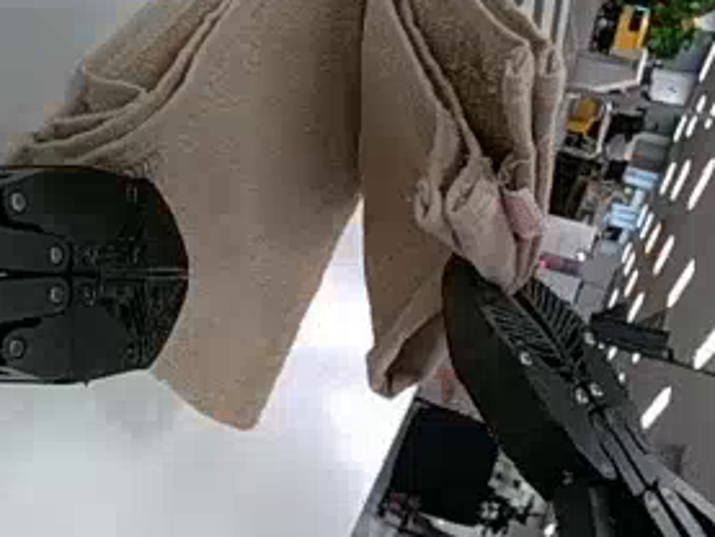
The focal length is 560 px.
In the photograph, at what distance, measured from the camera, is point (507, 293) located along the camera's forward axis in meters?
0.21

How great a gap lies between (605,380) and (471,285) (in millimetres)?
62

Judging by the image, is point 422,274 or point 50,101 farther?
point 422,274

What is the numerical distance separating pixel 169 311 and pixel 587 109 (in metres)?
9.31

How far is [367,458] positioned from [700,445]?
6.58 meters

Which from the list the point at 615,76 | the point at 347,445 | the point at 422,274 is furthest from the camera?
the point at 615,76

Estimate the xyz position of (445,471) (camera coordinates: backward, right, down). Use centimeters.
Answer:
(-459.3, 73.3, 168.3)

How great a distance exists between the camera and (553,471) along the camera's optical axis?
0.18m

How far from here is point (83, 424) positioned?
222 mm

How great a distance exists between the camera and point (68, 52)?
0.17 meters

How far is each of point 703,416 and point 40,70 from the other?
7.24m

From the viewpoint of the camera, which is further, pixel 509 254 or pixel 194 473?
pixel 194 473

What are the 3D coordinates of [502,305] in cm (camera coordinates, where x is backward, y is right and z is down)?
(-20.3, 5.3, 1.4)

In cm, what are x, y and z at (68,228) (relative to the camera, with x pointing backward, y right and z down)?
(-14.2, -7.2, -1.0)

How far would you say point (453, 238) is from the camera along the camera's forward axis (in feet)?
0.58

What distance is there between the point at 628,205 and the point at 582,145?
1446 mm

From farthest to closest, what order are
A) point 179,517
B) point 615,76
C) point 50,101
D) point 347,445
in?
point 615,76 → point 347,445 → point 179,517 → point 50,101

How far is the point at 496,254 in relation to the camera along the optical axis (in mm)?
191

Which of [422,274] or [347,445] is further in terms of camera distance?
[347,445]

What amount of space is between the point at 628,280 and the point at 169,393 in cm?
1038.7

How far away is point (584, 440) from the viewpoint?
179mm

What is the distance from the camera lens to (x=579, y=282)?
31.334 feet

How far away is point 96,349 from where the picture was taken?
15.4 centimetres
